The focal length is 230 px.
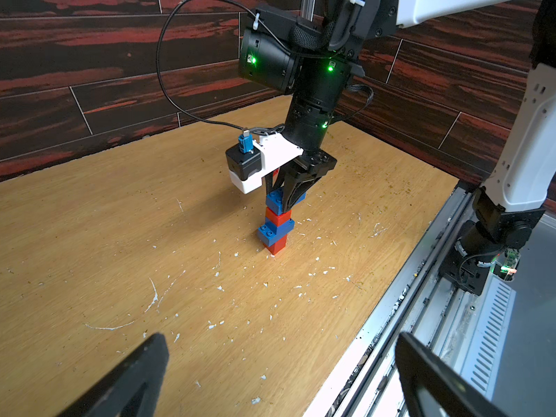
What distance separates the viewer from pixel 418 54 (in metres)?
0.67

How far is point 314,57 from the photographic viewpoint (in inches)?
10.13

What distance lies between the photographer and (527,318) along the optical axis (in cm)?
40.2

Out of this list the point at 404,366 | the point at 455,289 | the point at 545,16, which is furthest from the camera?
the point at 455,289

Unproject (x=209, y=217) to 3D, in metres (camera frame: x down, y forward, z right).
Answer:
(0.017, 0.485, -0.142)

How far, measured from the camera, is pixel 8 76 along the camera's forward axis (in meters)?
0.42

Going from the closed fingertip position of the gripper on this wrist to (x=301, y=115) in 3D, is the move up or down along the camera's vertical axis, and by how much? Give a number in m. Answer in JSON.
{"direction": "up", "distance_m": 0.157}

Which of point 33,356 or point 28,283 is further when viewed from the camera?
point 28,283

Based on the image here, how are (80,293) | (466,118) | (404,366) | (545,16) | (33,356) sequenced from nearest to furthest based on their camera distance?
(404,366) → (545,16) → (33,356) → (80,293) → (466,118)

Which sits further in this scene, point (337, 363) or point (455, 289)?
point (455, 289)

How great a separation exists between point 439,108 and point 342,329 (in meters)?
0.66

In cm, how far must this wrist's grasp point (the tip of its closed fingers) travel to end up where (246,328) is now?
28.3

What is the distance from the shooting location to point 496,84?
0.58m

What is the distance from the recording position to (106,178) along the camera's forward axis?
52.5 centimetres

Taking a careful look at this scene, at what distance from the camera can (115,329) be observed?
326 mm

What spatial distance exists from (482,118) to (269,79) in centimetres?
65.8

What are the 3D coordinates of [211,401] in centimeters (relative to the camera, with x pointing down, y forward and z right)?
(22.4, 28.7, -8.3)

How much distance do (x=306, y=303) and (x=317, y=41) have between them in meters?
0.34

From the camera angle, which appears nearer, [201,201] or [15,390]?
[15,390]

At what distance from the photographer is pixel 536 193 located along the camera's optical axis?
340 millimetres

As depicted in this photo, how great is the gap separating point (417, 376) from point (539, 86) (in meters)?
0.40

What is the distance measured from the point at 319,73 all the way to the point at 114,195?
473 millimetres

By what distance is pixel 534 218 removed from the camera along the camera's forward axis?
366 millimetres

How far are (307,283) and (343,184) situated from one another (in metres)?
0.30

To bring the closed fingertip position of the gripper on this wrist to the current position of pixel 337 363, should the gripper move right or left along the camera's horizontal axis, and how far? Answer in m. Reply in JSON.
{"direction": "right", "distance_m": 0.085}

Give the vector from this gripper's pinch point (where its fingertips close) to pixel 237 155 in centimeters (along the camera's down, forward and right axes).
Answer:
(-10.5, 16.0, -4.3)

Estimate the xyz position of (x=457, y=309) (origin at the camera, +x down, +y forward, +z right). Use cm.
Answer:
(16.3, 40.4, 31.0)
